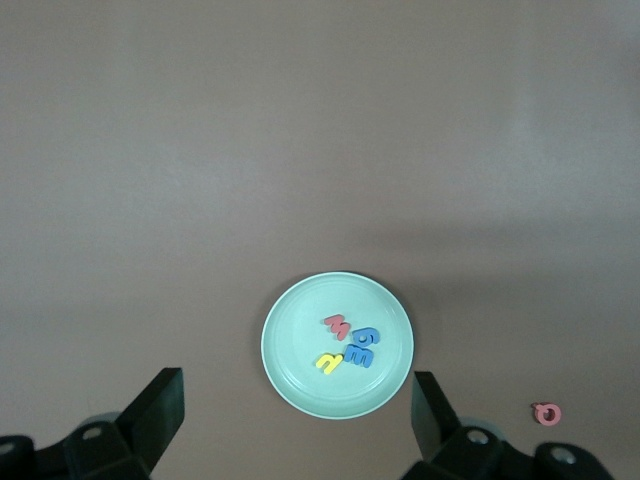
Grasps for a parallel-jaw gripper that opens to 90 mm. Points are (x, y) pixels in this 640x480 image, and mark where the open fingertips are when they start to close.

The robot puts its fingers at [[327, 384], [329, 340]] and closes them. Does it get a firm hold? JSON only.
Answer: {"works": true}

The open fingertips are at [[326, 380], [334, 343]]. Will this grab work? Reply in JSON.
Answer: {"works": true}

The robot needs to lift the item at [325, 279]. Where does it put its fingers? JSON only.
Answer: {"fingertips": [[335, 381], [337, 343]]}

